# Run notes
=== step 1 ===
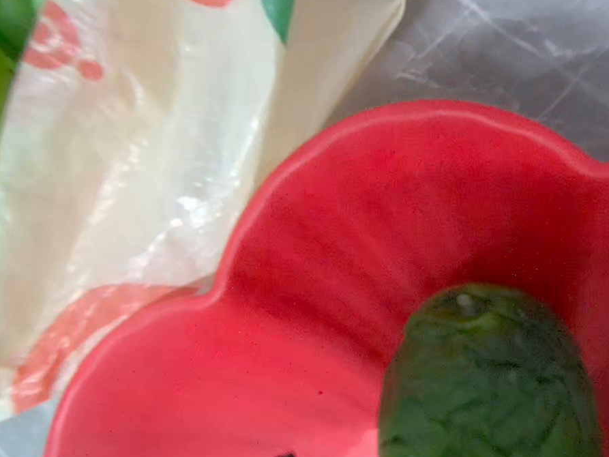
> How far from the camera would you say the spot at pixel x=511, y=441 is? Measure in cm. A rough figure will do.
8 cm
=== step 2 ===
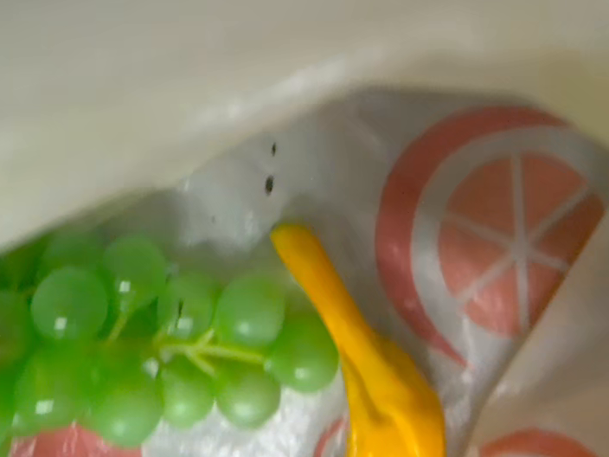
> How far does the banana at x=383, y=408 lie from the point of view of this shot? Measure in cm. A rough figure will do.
15 cm
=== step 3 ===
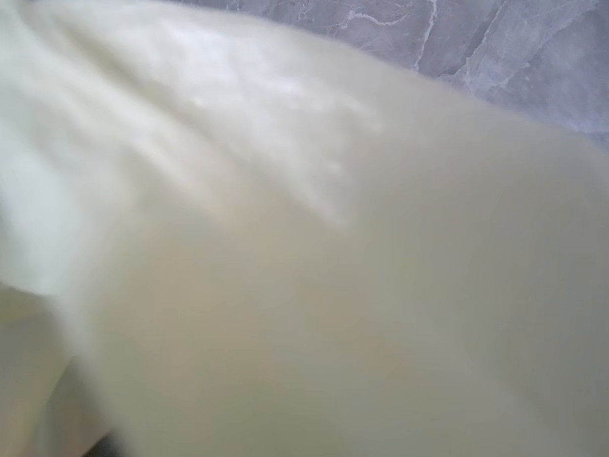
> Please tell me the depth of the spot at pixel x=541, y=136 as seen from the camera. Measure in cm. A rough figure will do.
22 cm
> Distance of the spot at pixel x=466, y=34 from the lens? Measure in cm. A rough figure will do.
24 cm
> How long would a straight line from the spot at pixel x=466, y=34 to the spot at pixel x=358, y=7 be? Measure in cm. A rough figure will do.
8 cm
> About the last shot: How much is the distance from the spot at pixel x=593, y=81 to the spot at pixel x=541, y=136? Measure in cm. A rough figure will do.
7 cm
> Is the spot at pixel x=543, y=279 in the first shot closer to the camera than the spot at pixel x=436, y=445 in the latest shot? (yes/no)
yes
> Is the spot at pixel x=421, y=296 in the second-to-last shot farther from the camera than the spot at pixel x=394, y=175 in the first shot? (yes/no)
yes
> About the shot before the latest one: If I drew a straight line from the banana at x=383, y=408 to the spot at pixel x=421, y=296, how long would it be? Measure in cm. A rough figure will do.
3 cm
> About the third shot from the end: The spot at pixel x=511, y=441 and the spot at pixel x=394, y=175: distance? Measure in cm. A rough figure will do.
6 cm
